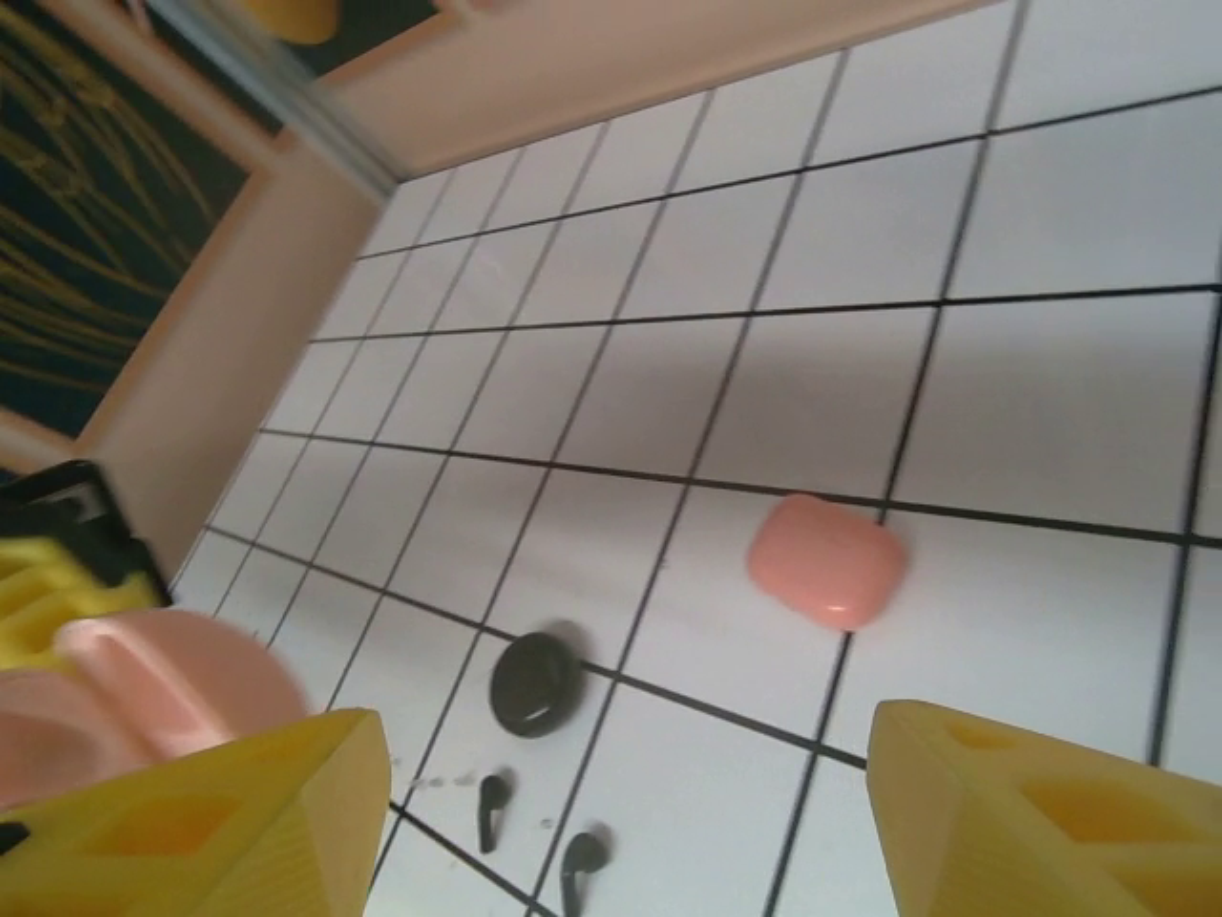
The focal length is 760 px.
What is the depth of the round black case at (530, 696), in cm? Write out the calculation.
Real size ≈ 4.8 cm
Edges: (517, 736), (551, 635)
Size in pixels = √((551 − 517)² + (736 − 635)²) = 107 px
Depth = focal length × real size / size in pixels = 760 × 4.8 / 107 = 34.1 cm
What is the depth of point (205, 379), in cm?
73.3
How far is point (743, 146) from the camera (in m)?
0.48
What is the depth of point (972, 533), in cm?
28.2
